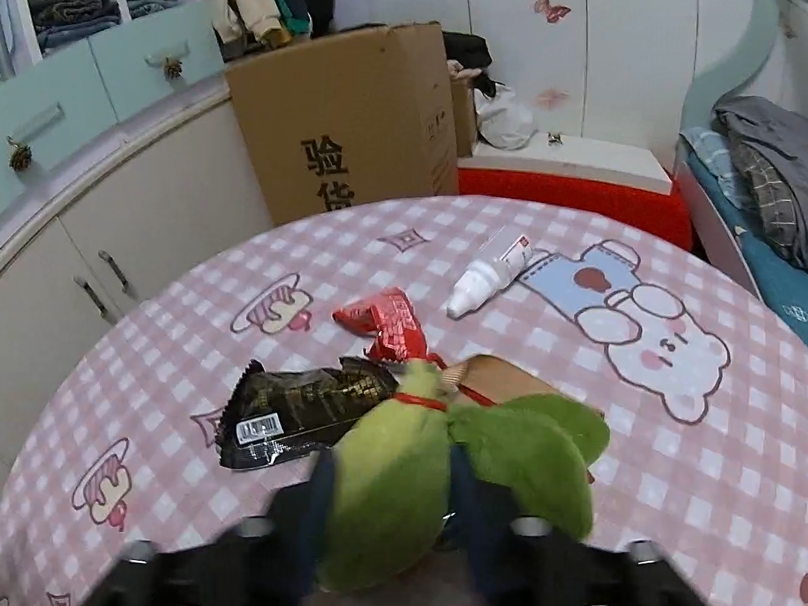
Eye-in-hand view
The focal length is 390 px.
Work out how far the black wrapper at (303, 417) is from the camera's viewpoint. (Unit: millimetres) The depth is 152 mm.
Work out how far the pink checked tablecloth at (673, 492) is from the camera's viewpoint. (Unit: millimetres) The depth is 116 mm.
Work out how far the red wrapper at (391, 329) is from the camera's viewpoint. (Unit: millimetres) The depth is 168 mm.
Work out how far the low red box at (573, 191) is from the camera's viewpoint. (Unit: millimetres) The depth is 967 mm.
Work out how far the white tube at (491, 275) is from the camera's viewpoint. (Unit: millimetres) The depth is 186 mm.
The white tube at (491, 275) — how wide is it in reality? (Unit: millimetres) Around 23 mm, I'd say.
